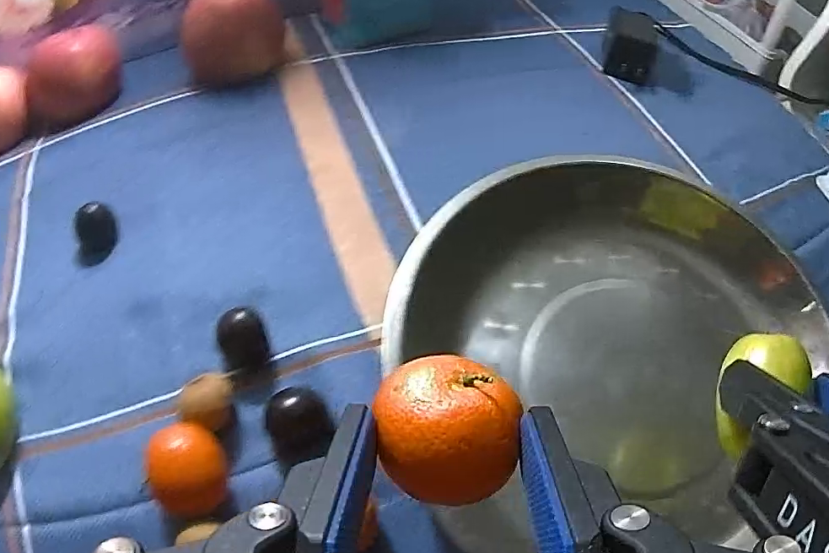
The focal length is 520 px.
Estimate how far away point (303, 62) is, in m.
0.34
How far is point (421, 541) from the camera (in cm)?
18.1
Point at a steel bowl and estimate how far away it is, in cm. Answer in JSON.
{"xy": [608, 284], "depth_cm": 25.9}
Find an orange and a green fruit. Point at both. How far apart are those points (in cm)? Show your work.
Orange: at (449, 440), depth ≈ 11.2 cm
Green fruit: at (781, 356), depth ≈ 15.0 cm
Gap across the image ≈ 11.6 cm
Depth gap = 15.0 − 11.2 = 3.8 cm
Distance = √(gap across the image² + depth gap²) = √(11.6² + 3.8²) = 12.2 cm
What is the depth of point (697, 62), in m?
0.41
